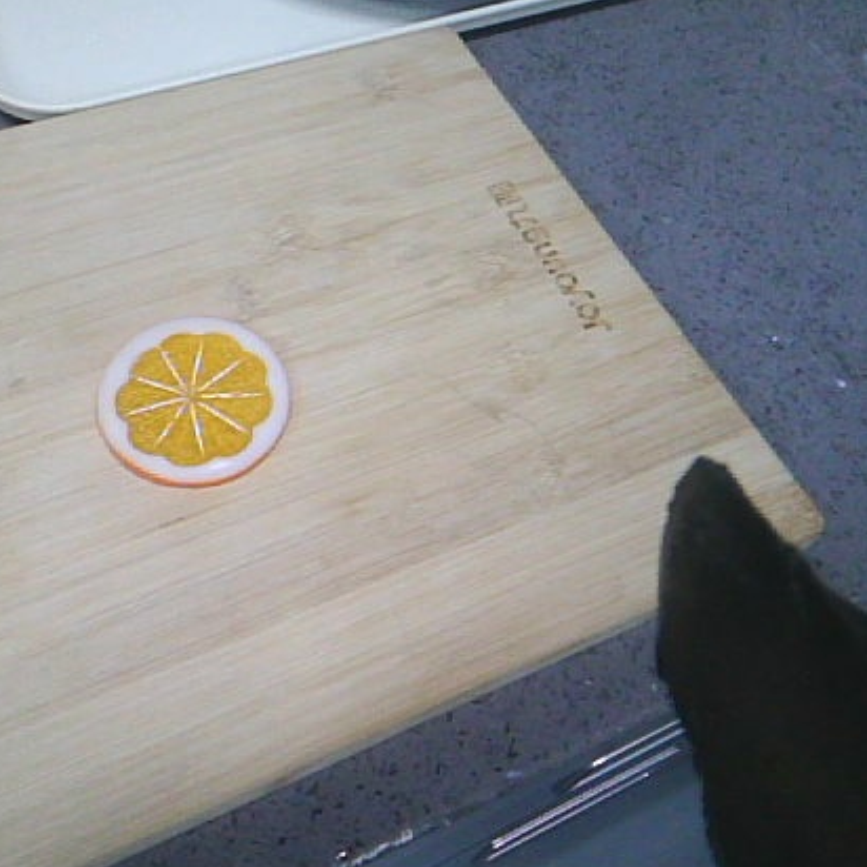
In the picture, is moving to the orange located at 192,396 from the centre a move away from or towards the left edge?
towards
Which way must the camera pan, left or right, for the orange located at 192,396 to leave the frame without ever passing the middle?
right
